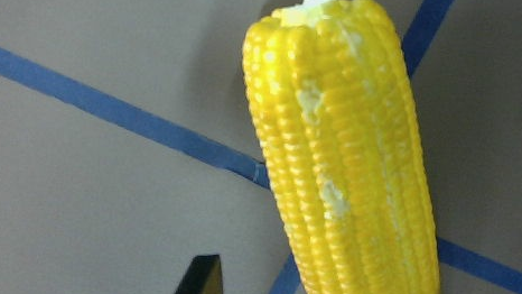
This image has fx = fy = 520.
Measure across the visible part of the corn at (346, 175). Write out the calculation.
True span ≈ 5.1 cm
Edge pixels: (273, 193), (421, 157)
Span in pixels = √((421 − 273)² + (193 − 157)²) = 152 px
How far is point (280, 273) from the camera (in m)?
0.215
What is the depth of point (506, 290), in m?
0.219
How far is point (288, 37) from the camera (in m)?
0.157
